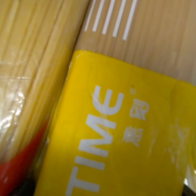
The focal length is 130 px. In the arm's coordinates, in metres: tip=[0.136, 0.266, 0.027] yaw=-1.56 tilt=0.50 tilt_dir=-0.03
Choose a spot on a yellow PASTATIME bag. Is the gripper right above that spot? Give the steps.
Yellow PASTATIME bag: at (118, 137)
Spot straight below the gripper: (99, 184)
Error right in the image ~ 0.008 m
Error up in the image ~ 0.035 m
Image right, in the arm's axes = (cos(yaw), sin(yaw)) = (cos(-1.56), sin(-1.56)) = (0.011, -1.000)
Image up, in the arm's axes = (-sin(yaw), cos(yaw)) = (1.000, 0.011)
Move = error right * image right + error up * image up = 0.008 * (0.011, -1.000) + 0.035 * (1.000, 0.011) = (0.035, -0.008) m
Goal = tip + move = (0.136, 0.266) + (0.035, -0.008) = (0.171, 0.258) m
Length of the move = sqrt(0.035**2 + (-0.008)**2) = 0.036 m
Lined up (within 0.02 m)? 0.036 >= 0.02, so no
